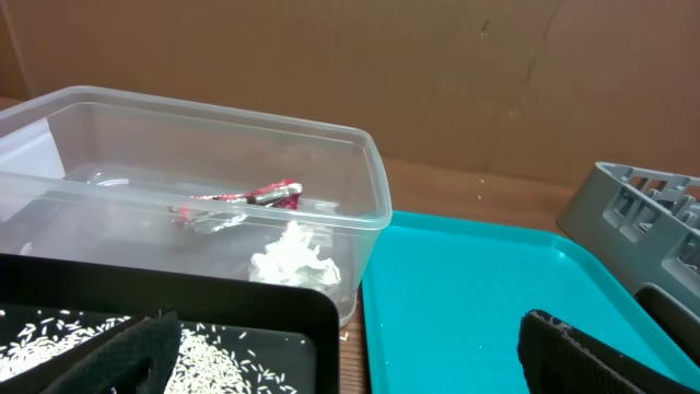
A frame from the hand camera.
Input: which one closer to camera, the spot at x=61, y=250 or the spot at x=626, y=84?
Output: spot at x=61, y=250
Input: how far away is the spot at x=282, y=37 from the camera in this shot
In millimetres, please. No need to be exact.
Output: 530
Input: Judging from the image, how far is the spot at x=626, y=84 from the spot at x=166, y=291? In millimetres, please. No need to be exact.
Output: 719
Input: Check: the spot at x=536, y=350 nearer than 60 mm to camera? True or false?
Output: false
Input: Camera distance of the spot at x=133, y=157? In millimetres, please. No need to be exact.
Output: 401
Input: Give the depth of the spot at x=581, y=175 relative to the camera. In millimetres, please. No need to be exact.
Output: 668
Input: Estimate the camera's range to the spot at x=166, y=291. In millimetres, please. No need to be exact.
Output: 260
Input: Please give distance of the spot at x=536, y=350 from the spot at x=133, y=157. In millimetres, please. No need to be exact.
Output: 437
